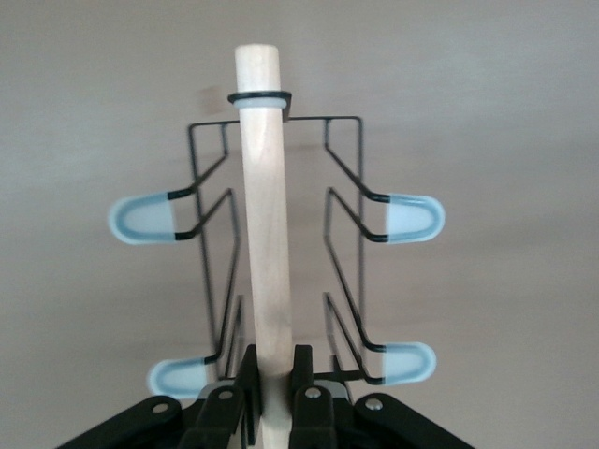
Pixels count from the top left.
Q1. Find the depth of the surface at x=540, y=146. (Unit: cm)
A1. 40.5 cm

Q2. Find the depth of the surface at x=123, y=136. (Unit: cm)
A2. 42.2 cm

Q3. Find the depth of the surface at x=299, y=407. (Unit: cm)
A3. 10.9 cm

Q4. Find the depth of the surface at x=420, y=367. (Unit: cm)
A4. 16.5 cm

